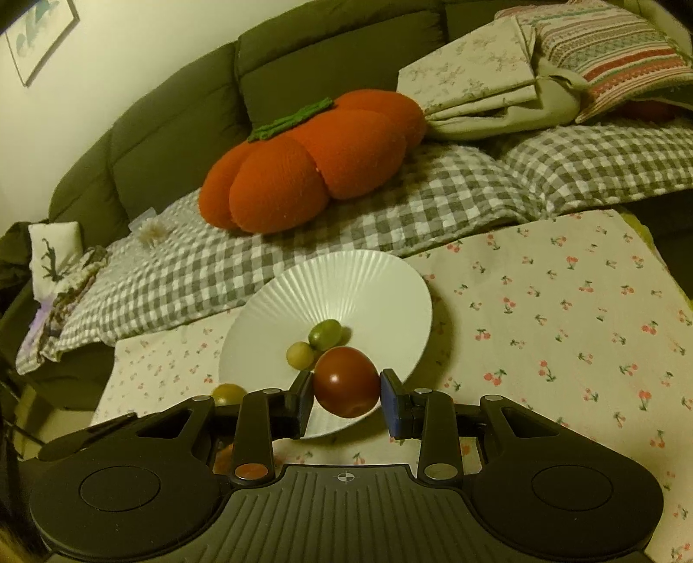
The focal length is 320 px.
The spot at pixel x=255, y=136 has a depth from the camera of 42.1 cm.
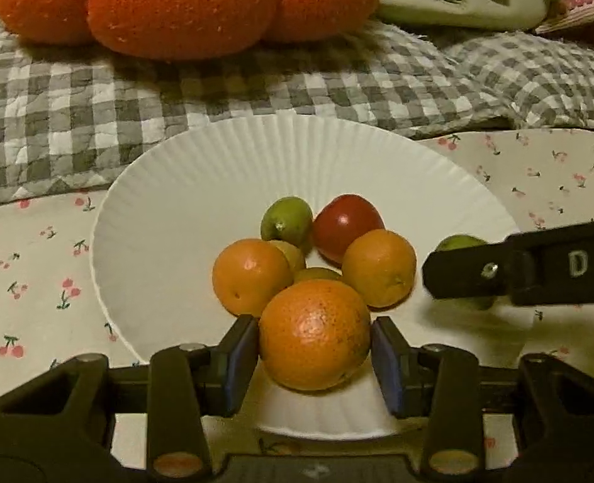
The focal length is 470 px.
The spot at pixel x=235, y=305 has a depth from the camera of 19.5 cm.
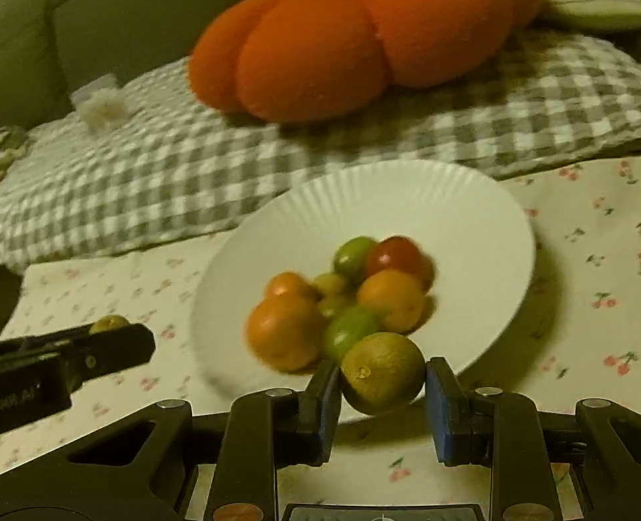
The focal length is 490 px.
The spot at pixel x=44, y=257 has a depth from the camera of 52.0 cm.
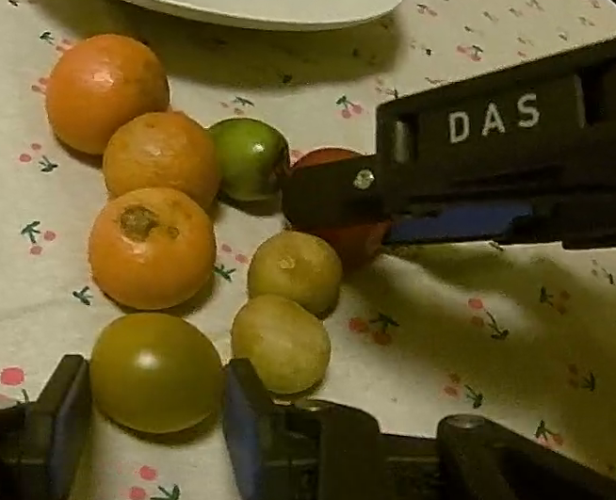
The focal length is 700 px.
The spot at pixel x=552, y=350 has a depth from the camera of 23.2 cm.
